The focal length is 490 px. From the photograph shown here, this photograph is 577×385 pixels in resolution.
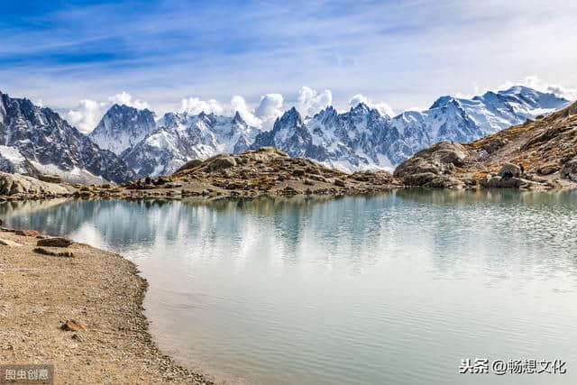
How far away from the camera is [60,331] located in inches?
1016

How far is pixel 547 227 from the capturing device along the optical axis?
73.9m

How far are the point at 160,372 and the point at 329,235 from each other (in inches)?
1880

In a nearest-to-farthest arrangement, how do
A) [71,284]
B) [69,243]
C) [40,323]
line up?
[40,323] < [71,284] < [69,243]

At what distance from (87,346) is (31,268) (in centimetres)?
1775

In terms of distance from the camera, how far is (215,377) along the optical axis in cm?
2239

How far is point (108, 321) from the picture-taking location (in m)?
28.8

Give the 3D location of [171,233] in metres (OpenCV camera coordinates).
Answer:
(-17.14, 6.09, 71.38)

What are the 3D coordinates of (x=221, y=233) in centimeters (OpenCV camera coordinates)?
(-980, 605, 7094)

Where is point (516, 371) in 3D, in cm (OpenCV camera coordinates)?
(1106, 872, 2362)

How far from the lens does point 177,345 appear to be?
85.6ft

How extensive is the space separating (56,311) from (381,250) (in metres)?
36.6

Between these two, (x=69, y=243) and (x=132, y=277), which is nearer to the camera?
(x=132, y=277)

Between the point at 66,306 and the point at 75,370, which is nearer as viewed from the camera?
the point at 75,370

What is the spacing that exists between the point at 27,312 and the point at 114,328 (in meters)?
5.32

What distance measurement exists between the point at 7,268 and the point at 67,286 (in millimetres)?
6329

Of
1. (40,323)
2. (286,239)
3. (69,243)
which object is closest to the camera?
(40,323)

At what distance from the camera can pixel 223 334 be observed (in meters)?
28.0

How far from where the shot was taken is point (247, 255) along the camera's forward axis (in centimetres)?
5325

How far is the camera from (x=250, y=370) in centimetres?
2333

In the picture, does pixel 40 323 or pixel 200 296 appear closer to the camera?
pixel 40 323

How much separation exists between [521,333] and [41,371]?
25.6 m

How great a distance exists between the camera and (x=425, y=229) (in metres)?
74.1
